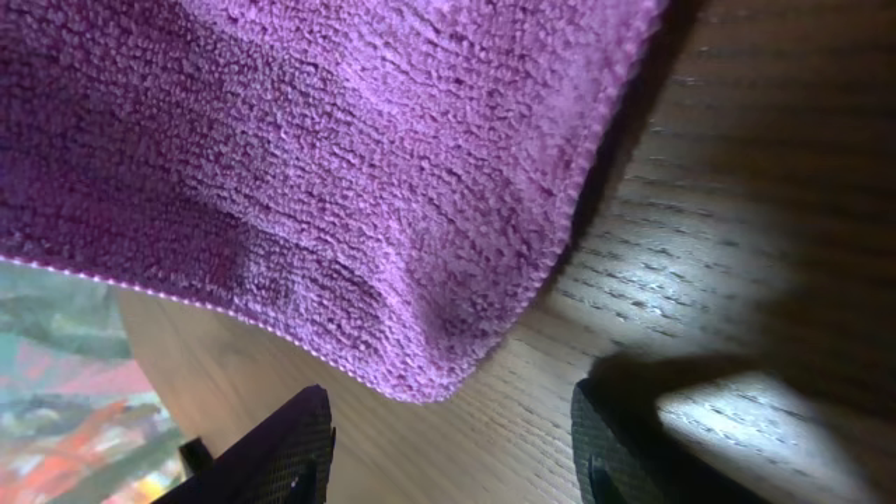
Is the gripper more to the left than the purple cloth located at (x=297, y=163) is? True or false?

false

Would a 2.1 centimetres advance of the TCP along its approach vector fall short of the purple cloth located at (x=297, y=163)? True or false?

true

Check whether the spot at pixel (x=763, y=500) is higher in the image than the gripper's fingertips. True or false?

False.

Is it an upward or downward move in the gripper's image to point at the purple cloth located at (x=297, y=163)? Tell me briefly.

Needs to go up.

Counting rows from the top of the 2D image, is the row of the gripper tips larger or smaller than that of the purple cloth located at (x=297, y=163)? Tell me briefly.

The row number is larger for the gripper tips.

